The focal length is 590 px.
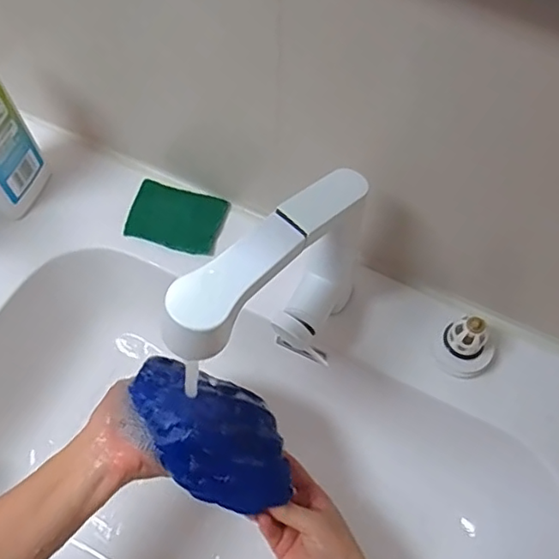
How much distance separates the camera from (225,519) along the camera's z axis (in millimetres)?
634

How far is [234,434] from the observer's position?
49.8 centimetres

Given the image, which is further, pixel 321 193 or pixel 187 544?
pixel 187 544

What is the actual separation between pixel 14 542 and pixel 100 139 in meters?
0.44

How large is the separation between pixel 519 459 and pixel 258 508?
0.844ft

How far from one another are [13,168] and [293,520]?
1.422 ft

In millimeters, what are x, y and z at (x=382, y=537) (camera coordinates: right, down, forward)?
(108, 271, 616)

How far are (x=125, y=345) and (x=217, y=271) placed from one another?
1.240 ft

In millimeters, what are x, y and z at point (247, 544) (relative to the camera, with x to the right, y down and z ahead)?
(-34, 279, 618)

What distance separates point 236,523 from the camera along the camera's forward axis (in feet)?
2.07

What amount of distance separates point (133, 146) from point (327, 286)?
300 millimetres

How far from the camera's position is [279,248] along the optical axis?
39.2 centimetres

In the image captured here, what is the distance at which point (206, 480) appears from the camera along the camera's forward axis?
479 mm

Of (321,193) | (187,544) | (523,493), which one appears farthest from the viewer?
(187,544)

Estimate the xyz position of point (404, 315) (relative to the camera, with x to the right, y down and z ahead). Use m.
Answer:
(0.126, 0.036, 0.594)

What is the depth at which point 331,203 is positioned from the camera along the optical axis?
0.42m

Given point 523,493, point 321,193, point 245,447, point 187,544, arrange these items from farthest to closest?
point 187,544, point 523,493, point 245,447, point 321,193

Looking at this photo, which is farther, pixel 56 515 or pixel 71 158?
pixel 71 158

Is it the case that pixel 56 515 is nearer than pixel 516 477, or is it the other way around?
pixel 56 515

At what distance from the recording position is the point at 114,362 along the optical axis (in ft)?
2.34

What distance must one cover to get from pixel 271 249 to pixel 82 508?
0.25m

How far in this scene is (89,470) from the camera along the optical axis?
1.524 ft

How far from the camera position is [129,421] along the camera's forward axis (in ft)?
1.63
